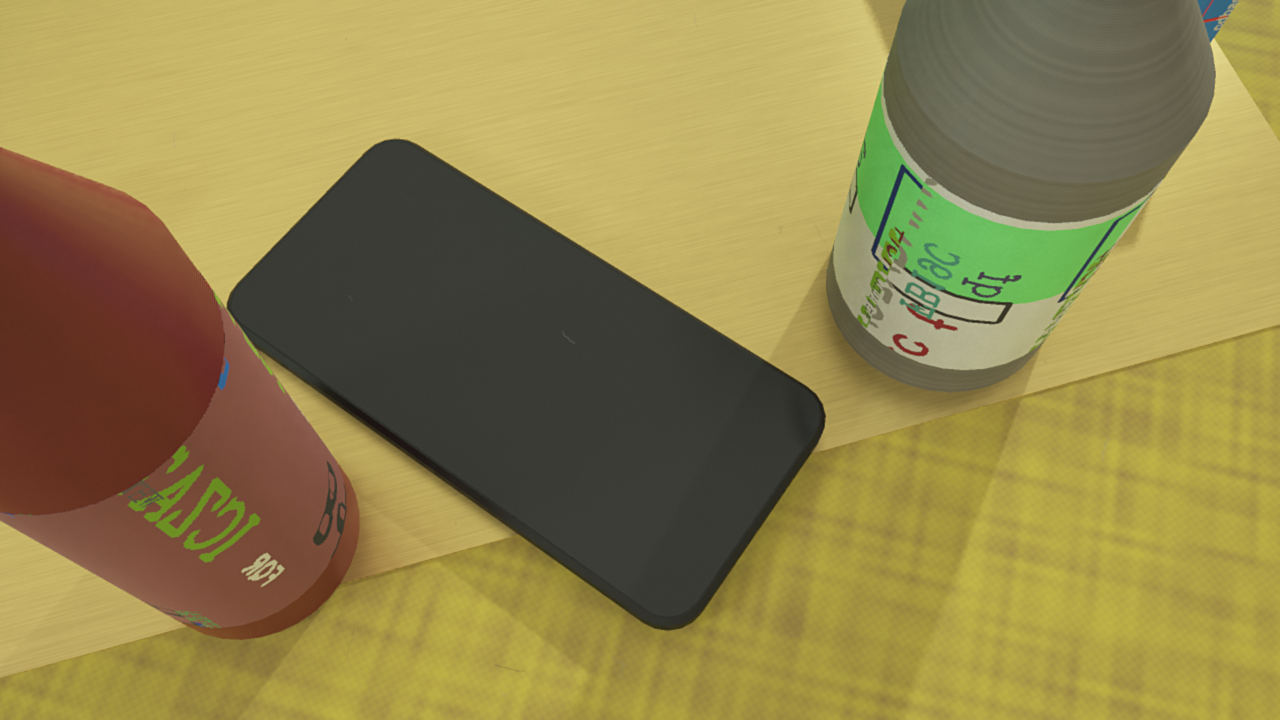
camera proximity the phone located at x=533, y=378 vs the surface at x=348, y=50 = The phone located at x=533, y=378.
farther from viewpoint the surface at x=1066, y=32 vs the surface at x=1219, y=539 = The surface at x=1219, y=539.
the surface at x=51, y=278 depth value = 161 millimetres.
the surface at x=402, y=640 z-depth = 284 millimetres.
camera range to the surface at x=984, y=319 = 271 millimetres.
distance from camera to the surface at x=239, y=636 = 280 millimetres.
